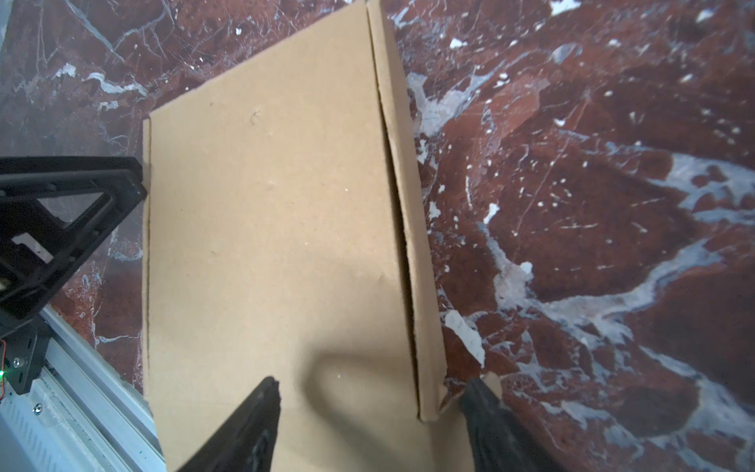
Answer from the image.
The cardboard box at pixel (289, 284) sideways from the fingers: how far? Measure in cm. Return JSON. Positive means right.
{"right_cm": -3.5}
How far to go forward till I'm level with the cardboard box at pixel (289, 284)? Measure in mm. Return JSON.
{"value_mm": 32}
